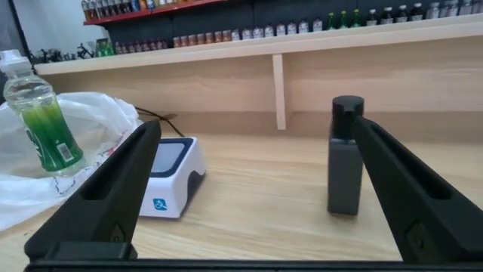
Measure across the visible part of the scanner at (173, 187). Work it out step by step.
Real span ≈ 12.3 cm
Opposite edges: (165, 217), (188, 137)
Span in the image = √((188 - 165)² + (217 - 137)²) = 83 px
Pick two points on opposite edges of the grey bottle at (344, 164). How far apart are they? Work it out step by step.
Real span ≈ 13.9 cm
Opposite edges: (344, 214), (346, 95)
Span in the image = √((346 - 344)² + (214 - 95)²) = 119 px
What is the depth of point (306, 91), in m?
0.577
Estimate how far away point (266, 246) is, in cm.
27.8
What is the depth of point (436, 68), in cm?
46.2
